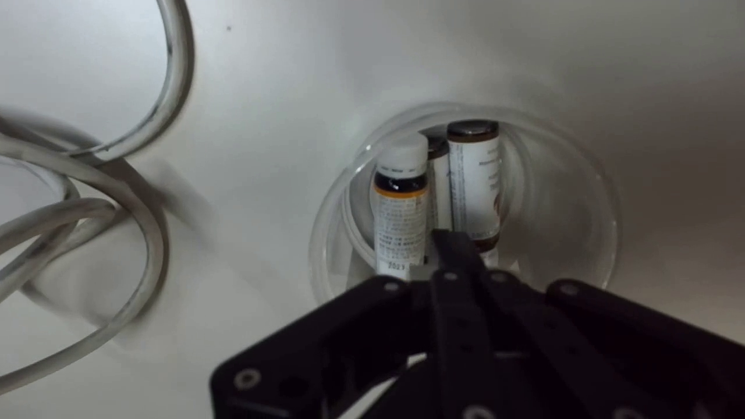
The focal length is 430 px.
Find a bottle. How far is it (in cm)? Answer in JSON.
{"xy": [401, 227], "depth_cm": 18.8}
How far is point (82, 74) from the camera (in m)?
0.197
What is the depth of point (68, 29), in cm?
18.9
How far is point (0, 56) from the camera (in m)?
0.193
